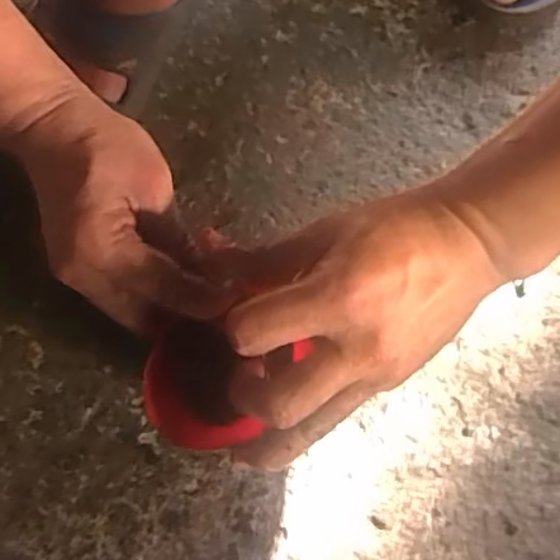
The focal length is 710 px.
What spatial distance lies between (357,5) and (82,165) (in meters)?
0.339

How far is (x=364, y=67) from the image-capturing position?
561 mm

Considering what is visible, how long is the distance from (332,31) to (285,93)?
0.232 ft

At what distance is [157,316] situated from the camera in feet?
1.206

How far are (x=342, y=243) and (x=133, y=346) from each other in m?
0.227

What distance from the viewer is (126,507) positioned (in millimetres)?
464

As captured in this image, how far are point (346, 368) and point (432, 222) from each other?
0.255 feet

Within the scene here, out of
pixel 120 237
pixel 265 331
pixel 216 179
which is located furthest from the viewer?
pixel 216 179

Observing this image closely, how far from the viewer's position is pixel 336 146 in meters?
0.542

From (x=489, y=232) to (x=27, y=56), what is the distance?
243 millimetres

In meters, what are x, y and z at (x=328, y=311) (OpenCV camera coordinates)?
(0.020, 0.013, 0.301)

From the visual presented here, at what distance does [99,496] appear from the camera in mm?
466

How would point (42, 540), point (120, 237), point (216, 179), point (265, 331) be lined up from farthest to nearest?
1. point (216, 179)
2. point (42, 540)
3. point (120, 237)
4. point (265, 331)

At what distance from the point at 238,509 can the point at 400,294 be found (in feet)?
0.736

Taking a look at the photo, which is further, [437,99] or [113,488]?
[437,99]

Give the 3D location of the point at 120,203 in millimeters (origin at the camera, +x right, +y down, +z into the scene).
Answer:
(-80, -39, 345)

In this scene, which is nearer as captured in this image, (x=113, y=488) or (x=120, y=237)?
(x=120, y=237)

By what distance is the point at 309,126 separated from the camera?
546mm

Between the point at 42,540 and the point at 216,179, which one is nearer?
the point at 42,540

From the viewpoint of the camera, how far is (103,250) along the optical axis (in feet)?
1.086

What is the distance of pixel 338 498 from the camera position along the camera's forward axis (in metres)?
0.473

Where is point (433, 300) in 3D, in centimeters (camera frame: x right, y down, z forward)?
(6.9, 0.9, 32.6)

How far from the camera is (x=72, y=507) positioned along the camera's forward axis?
0.463 metres
